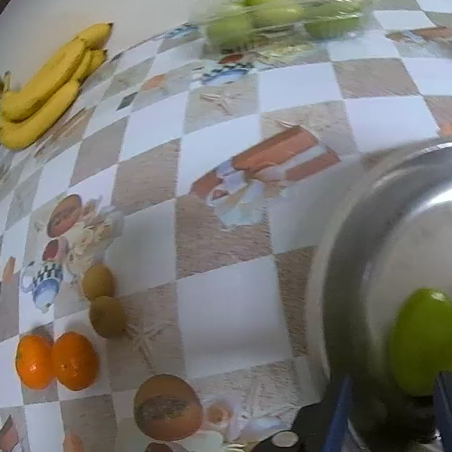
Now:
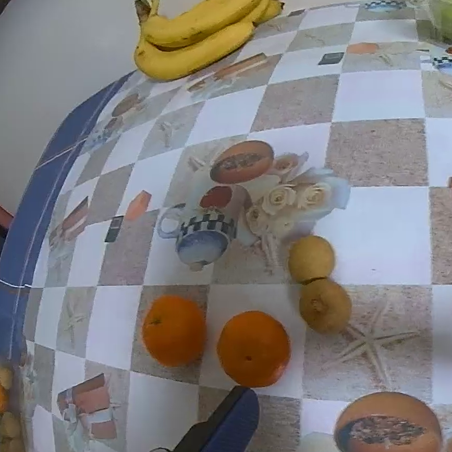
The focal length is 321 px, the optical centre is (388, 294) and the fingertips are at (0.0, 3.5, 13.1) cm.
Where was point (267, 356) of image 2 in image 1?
[76, 362]
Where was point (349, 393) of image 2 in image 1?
[136, 382]
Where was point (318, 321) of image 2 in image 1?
[99, 329]
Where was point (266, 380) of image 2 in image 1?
[84, 382]
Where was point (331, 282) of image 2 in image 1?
[107, 298]
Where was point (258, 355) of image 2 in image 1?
[69, 363]
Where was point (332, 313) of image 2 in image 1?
[104, 321]
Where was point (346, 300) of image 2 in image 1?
[118, 309]
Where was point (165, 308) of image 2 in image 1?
[23, 345]
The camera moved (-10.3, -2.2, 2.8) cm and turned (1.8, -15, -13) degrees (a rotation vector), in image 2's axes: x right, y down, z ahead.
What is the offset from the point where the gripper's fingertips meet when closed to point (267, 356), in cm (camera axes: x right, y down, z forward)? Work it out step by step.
In image 1: (76, 362)
Lens distortion: too large to triangulate
Depth by eye ≈ 13.7 cm
Right of the camera ≈ -5.5 cm
Down from the camera ≈ 2.8 cm
From the fingertips = (right, down, depth) − fingertips = (-5.5, 2.8, 13.7) − (0.0, 3.5, 13.1) = (-5.5, -0.7, 0.6) cm
Between the fingers? no
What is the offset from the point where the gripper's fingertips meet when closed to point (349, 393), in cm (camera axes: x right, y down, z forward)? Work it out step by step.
In image 1: (136, 382)
Lens distortion: too large to triangulate
Depth by eye ≈ 15.6 cm
Right of the camera ≈ -2.0 cm
Down from the camera ≈ 5.0 cm
From the fingertips = (right, down, depth) − fingertips = (-2.0, 5.0, 15.6) − (0.0, 3.5, 13.1) = (-2.0, 1.5, 2.5) cm
Between the fingers? no
